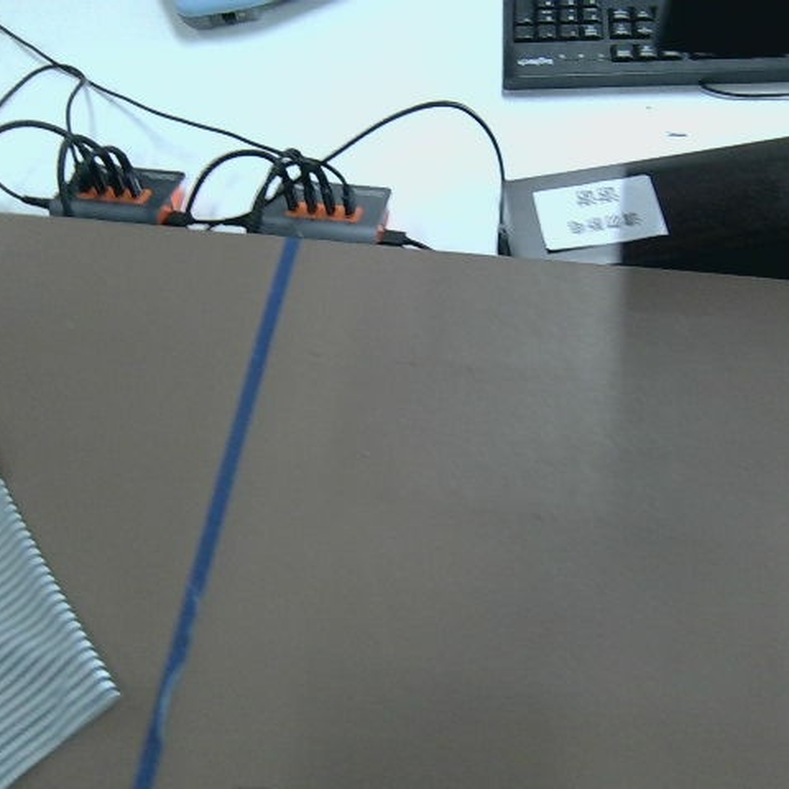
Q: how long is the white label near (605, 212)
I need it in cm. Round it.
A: about 8 centimetres
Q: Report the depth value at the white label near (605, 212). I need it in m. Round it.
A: about 0.51 metres
